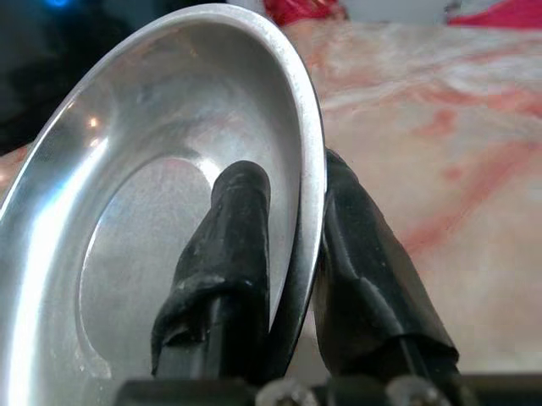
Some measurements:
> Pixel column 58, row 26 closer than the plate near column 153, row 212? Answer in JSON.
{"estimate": false}
